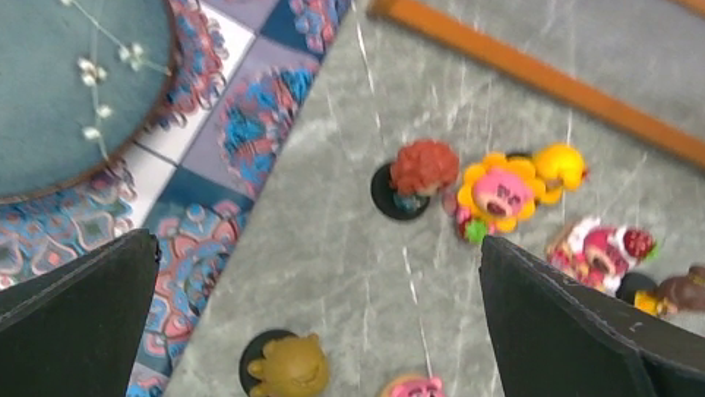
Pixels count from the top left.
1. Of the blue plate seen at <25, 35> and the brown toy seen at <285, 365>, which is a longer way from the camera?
The blue plate is the farther one.
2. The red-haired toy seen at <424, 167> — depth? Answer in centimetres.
Around 36.9 cm.
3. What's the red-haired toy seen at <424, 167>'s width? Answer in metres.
Around 0.035 m, I'd say.
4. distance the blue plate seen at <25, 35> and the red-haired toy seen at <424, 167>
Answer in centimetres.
It comes to 26.5 cm.
